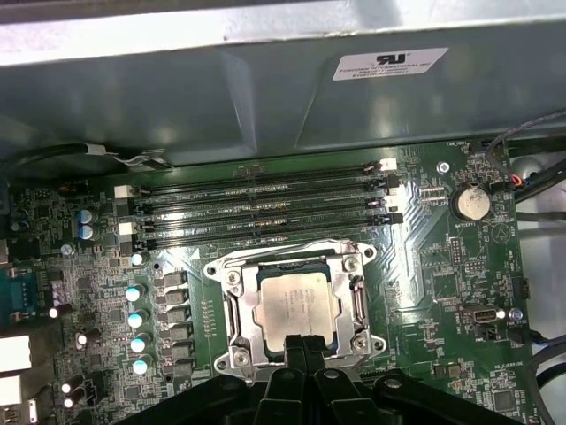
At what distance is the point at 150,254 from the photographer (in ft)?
0.675

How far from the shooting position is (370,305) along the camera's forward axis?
211 millimetres

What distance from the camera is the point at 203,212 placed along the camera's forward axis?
0.206 meters

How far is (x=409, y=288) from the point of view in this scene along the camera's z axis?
0.212m

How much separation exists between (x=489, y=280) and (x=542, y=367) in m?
0.073

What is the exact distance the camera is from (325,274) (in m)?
0.204

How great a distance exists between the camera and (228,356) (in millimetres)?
205

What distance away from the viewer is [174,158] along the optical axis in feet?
0.667

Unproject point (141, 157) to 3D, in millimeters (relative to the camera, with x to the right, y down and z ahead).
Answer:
(-74, -31, 185)

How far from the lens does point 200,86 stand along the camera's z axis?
10.8cm

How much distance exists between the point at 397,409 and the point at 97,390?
170mm

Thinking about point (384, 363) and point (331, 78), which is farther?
point (384, 363)

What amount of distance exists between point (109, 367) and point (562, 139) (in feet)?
1.064

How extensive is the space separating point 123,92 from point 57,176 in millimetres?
113

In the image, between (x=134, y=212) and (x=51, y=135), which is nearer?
(x=51, y=135)

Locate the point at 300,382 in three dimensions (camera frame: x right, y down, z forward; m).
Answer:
(0.006, 0.051, 0.107)

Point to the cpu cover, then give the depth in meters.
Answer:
(361, 301), 0.205 meters

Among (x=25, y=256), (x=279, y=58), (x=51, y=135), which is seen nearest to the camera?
(x=279, y=58)
